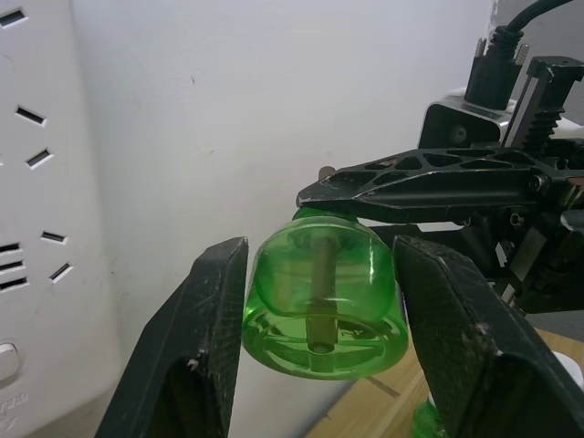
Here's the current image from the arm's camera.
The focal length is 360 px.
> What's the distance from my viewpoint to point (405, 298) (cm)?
9.1 cm
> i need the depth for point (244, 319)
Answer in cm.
9.1 cm
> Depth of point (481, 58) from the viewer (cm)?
14.6 cm
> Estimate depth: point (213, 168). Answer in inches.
8.1 in
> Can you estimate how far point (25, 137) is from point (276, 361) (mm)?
102 mm
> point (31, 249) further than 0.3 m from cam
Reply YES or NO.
NO
